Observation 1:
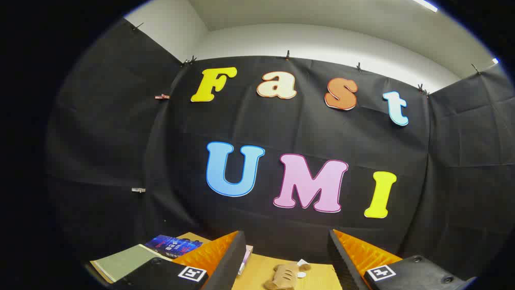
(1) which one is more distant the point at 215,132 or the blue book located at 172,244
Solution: the point at 215,132
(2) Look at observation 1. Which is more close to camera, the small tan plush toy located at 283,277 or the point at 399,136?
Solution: the small tan plush toy located at 283,277
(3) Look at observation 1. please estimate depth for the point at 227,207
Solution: 0.898 metres
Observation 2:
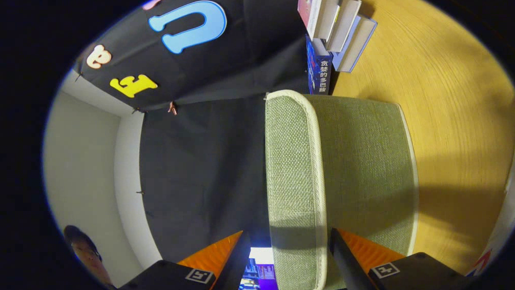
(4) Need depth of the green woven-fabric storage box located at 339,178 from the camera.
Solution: 0.152 metres
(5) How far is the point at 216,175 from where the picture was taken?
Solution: 1.030 metres
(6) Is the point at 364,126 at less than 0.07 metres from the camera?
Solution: nope
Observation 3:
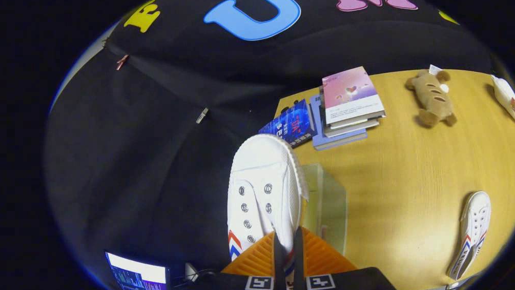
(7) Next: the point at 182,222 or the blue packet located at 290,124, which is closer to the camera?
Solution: the blue packet located at 290,124
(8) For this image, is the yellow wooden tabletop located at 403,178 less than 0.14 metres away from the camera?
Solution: nope
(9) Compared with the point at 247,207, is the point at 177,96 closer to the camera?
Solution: nope
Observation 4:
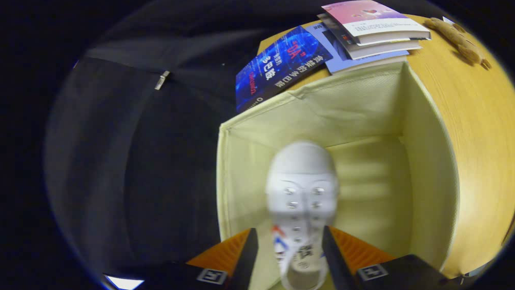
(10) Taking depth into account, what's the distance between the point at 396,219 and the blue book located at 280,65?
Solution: 0.399 metres
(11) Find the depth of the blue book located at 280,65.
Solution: 0.331 metres
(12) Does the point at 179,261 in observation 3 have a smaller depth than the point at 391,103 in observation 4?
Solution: nope
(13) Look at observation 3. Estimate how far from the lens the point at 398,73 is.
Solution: 0.419 metres
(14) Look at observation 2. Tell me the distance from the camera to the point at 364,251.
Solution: 0.075 metres
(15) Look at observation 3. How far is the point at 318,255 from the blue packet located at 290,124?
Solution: 0.533 metres
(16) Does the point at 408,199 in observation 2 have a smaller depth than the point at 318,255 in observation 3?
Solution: nope
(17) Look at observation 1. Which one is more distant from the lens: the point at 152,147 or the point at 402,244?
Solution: the point at 152,147
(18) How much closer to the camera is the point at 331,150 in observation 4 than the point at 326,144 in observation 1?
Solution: 0.578 metres
